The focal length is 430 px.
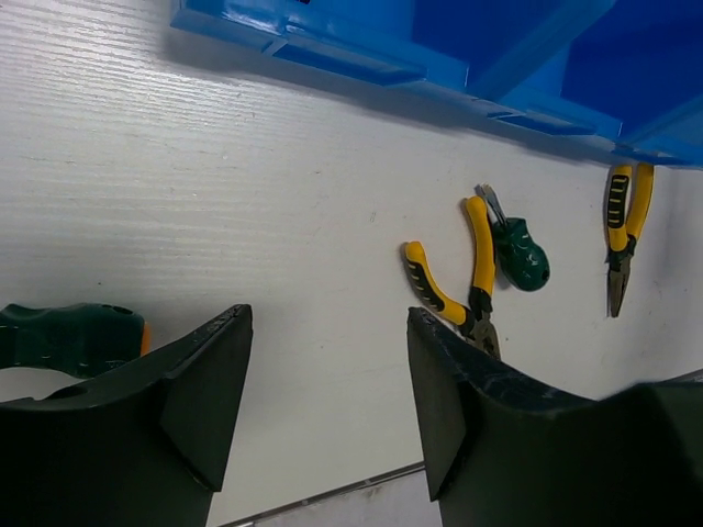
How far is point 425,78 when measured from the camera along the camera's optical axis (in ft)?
0.69

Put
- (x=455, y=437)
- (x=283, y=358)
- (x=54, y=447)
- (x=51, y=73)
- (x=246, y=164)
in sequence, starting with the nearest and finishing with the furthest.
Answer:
(x=54, y=447) < (x=455, y=437) < (x=51, y=73) < (x=246, y=164) < (x=283, y=358)

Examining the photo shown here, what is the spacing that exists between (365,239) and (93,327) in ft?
0.52

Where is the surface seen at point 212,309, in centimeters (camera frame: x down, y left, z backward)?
(2.3, 7.2, -23.9)

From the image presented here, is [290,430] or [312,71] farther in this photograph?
[290,430]

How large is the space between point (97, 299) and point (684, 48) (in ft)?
1.23

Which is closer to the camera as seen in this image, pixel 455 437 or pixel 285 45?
pixel 455 437

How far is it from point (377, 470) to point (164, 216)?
0.25 metres

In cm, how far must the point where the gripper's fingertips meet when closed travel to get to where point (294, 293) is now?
11.5

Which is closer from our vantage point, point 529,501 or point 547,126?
point 529,501

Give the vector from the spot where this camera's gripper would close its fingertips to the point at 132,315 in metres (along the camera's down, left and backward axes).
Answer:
(0.005, 0.092, -0.049)

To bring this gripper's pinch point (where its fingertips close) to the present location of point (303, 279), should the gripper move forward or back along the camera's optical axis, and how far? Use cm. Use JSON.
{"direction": "forward", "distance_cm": 11.4}

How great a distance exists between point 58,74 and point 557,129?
0.29 meters

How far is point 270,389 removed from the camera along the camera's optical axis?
0.884ft

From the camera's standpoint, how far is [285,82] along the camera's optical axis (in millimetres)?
230

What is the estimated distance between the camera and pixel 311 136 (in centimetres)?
24.4

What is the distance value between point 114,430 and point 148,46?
0.624 ft

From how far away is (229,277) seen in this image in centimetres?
23.9

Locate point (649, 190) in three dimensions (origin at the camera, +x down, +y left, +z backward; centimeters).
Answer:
(-7.5, -29.9, -41.6)

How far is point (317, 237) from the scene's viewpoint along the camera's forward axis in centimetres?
26.1

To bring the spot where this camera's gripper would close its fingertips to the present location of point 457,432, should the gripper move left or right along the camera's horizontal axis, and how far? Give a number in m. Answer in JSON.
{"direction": "right", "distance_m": 0.027}

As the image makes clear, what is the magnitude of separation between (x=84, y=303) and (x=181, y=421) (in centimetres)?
15.1

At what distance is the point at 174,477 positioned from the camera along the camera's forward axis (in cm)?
8.4

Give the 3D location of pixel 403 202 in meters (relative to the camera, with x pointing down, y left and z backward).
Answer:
(-0.043, -0.040, -0.288)

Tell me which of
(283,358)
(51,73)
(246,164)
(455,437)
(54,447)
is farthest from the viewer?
(283,358)

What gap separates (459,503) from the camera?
0.283ft

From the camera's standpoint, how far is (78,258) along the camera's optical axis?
0.658 feet
